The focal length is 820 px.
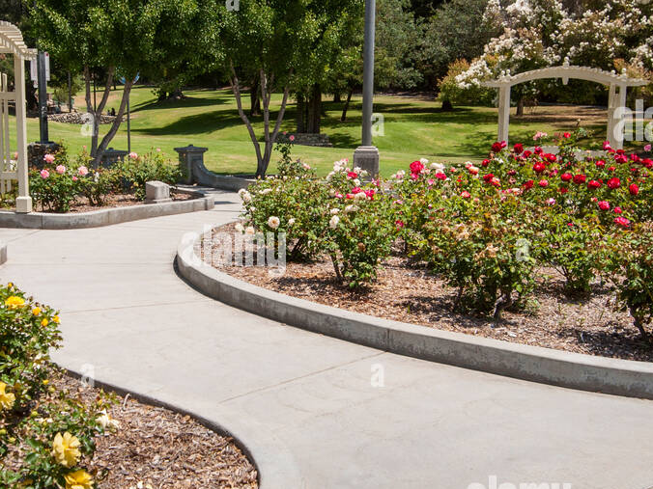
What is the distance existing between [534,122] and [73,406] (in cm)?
3624

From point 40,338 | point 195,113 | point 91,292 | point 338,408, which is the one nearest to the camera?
point 40,338

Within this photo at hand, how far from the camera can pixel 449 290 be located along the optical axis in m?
7.49

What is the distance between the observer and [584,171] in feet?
32.5

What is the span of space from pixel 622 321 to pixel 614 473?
2.57 m

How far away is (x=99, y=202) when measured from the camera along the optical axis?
43.1ft

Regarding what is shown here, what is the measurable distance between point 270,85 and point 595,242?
1378 centimetres

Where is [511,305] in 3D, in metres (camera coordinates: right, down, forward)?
(1.46, 0.50, 6.78)

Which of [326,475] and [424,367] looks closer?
[326,475]

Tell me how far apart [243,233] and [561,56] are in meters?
18.3

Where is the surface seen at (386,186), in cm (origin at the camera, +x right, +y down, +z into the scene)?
(85, -82, 1217)

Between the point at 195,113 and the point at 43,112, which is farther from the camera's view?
the point at 195,113

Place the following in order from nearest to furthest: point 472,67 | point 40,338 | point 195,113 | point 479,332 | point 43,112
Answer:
point 40,338
point 479,332
point 43,112
point 472,67
point 195,113

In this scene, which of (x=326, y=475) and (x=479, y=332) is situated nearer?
(x=326, y=475)

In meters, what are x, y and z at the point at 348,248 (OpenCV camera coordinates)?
(0.17, 0.04, 7.14)

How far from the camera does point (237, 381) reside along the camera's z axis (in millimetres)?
5381

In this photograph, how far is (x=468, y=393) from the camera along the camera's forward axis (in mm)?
5351

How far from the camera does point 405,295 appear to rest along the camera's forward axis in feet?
23.9

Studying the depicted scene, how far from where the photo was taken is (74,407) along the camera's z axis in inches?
130

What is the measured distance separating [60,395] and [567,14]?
2545 cm

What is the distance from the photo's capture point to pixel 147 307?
730cm

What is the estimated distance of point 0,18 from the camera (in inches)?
1926

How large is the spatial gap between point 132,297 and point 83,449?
4517mm
